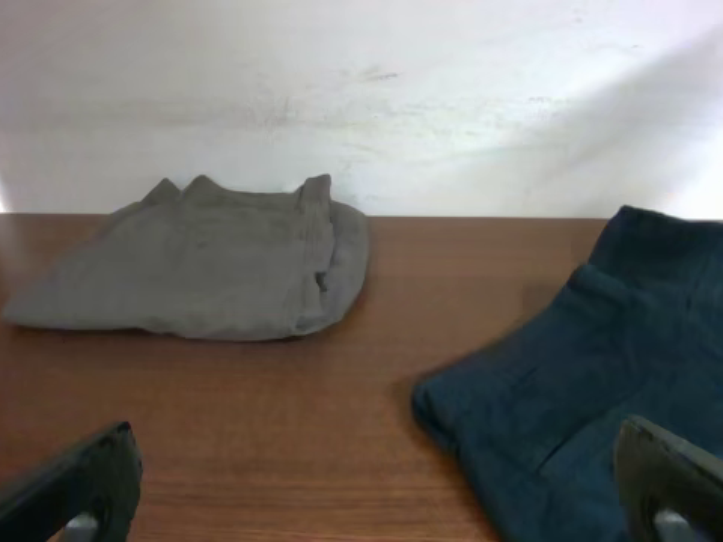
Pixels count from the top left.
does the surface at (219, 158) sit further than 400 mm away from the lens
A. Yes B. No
A. Yes
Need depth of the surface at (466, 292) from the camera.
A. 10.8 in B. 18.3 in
B. 18.3 in
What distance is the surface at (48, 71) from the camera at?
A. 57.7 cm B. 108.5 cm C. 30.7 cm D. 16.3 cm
A. 57.7 cm
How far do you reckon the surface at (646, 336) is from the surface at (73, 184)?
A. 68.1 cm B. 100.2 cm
A. 68.1 cm
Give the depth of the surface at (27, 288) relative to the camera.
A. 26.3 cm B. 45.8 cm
B. 45.8 cm
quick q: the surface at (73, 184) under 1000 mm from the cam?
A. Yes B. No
A. Yes
